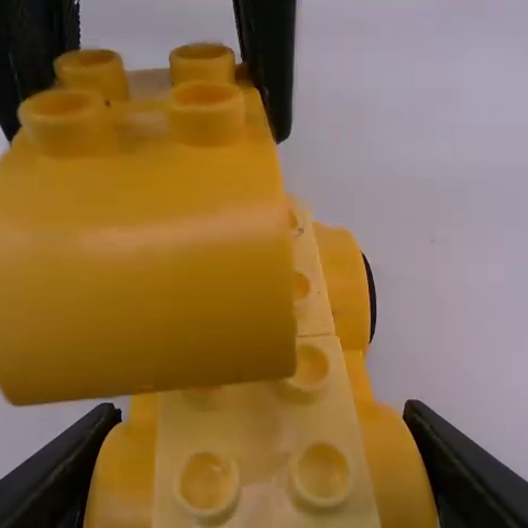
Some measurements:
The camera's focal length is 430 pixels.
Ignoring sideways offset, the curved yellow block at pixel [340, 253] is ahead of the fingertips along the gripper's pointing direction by 2 centimetres.
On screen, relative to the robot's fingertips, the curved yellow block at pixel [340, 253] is higher.
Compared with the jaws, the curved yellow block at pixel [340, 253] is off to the right.
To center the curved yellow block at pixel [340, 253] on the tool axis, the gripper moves 2 centimetres right and 3 centimetres up.
